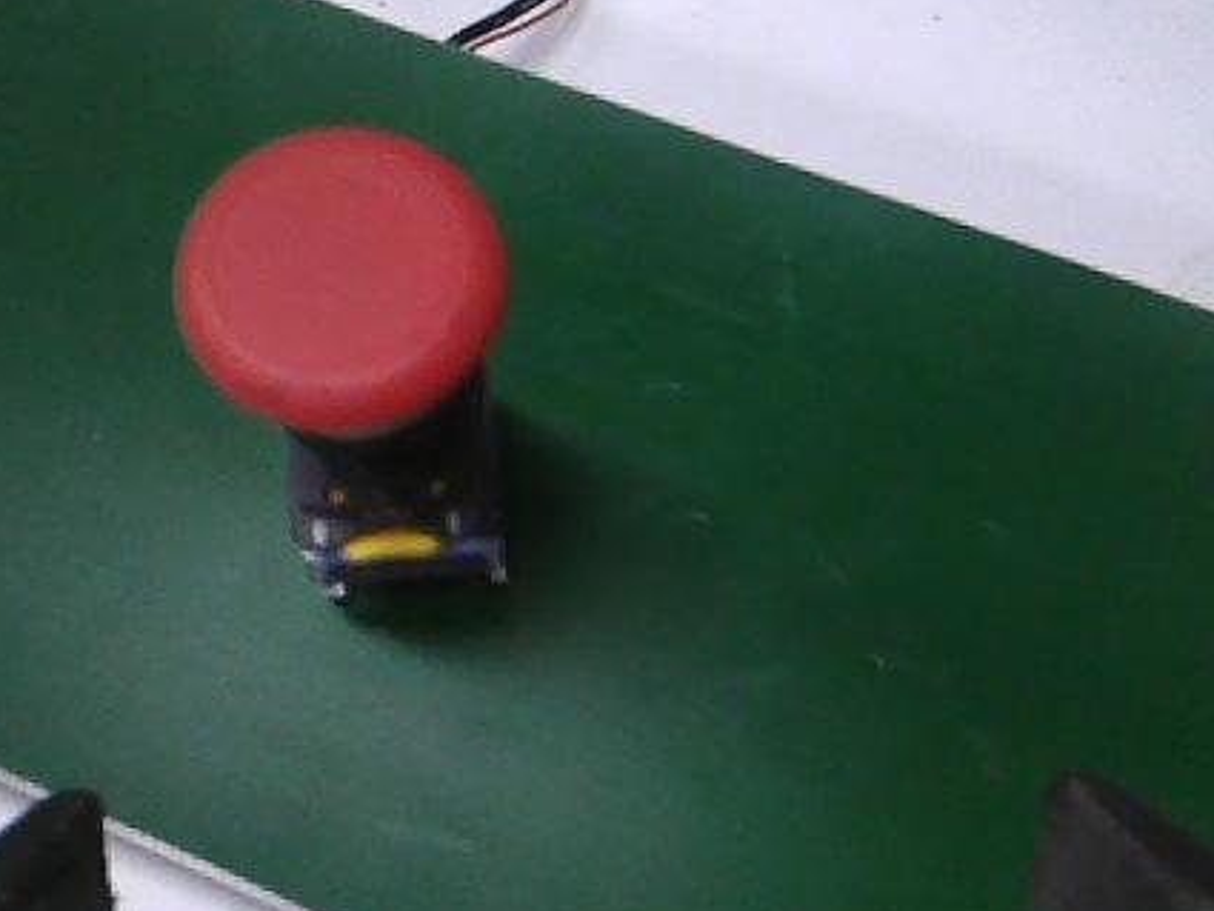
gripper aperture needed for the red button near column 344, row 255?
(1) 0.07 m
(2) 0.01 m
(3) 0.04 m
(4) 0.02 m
(3) 0.04 m
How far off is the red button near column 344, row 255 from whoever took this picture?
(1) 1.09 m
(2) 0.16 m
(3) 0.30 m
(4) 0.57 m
(2) 0.16 m
